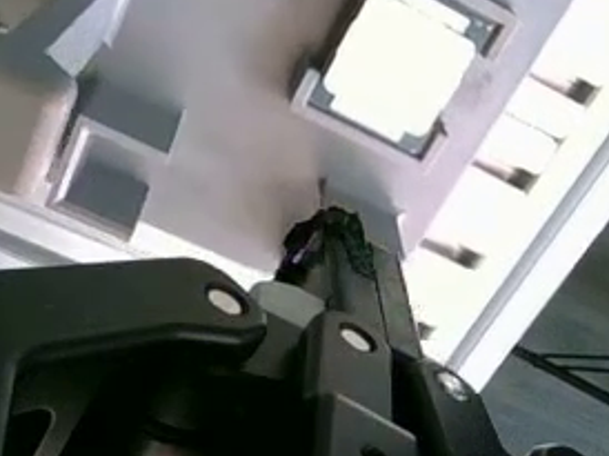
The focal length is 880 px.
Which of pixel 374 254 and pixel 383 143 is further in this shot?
pixel 383 143

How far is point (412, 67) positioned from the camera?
316 millimetres

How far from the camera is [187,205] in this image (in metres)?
0.355

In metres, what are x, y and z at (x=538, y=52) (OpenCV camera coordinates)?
(0.085, -0.063, 0.331)

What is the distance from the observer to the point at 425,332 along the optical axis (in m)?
0.391

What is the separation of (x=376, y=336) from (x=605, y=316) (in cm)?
132.9

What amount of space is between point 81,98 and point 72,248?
68 mm

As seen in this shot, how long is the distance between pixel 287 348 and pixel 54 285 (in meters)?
0.035

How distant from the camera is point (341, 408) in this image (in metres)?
0.100

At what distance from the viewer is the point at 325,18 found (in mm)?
324

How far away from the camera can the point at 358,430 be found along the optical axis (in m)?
0.097

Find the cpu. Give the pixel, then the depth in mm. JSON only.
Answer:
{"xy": [401, 65], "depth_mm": 316}

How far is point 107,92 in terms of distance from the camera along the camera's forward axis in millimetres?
327

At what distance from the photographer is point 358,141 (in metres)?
0.332

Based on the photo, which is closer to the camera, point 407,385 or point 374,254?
point 407,385

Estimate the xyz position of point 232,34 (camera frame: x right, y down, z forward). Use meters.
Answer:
(-0.026, -0.069, 0.326)

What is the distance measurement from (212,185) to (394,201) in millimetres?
72

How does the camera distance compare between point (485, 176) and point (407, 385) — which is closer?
point (407, 385)
